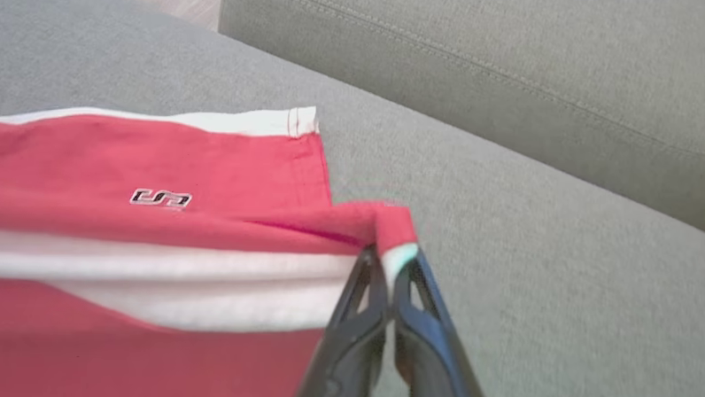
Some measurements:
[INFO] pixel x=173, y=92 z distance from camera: 0.287 metres
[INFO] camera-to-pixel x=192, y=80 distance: 0.295 metres
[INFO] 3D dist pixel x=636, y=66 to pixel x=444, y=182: 0.256 metres
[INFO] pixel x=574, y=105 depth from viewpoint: 0.381 metres
